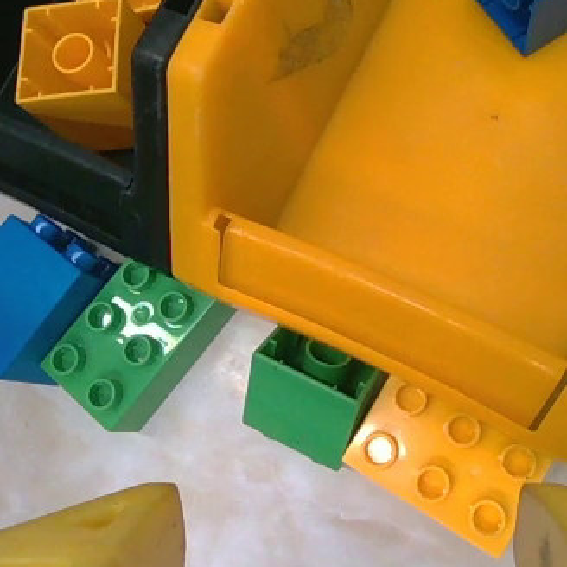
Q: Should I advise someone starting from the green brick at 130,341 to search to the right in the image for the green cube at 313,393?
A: Yes.
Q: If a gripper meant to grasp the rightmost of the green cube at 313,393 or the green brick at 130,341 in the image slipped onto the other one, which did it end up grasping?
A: The green brick.
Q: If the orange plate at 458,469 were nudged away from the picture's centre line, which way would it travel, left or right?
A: Right.
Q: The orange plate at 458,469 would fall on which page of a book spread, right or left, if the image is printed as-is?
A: Right.
